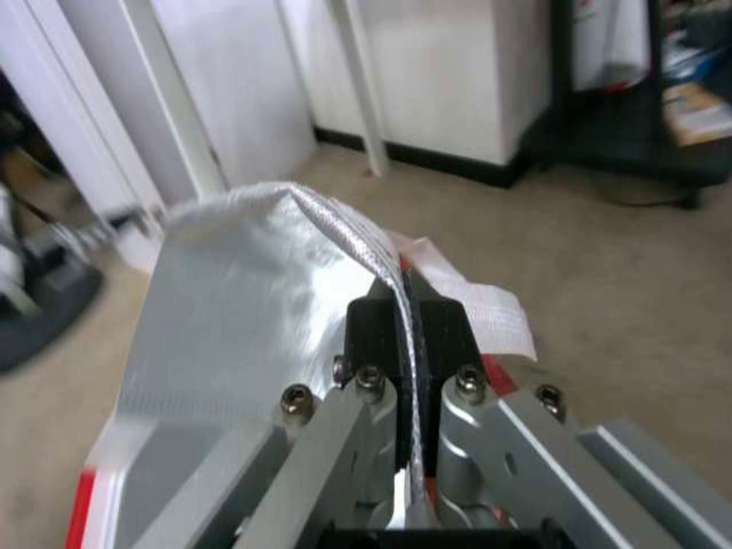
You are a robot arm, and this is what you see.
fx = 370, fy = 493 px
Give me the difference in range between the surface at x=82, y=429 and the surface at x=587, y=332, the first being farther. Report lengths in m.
Around 0.250 meters, I think.
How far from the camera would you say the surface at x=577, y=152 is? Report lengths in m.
Its depth is about 0.845 meters.
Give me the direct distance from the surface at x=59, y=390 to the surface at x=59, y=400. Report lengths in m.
About 0.038 meters, straight-line.
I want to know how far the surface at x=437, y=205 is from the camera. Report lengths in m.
1.018 meters, roughly.
